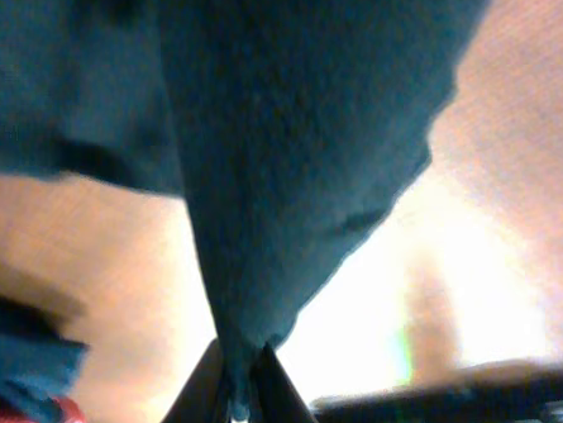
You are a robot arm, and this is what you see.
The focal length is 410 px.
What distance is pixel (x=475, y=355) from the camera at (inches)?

10.4

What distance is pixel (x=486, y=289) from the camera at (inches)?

8.0

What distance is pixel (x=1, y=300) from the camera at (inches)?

10.4

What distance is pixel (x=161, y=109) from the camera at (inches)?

5.0

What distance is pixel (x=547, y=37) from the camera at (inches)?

4.2

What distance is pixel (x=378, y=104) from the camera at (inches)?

4.7

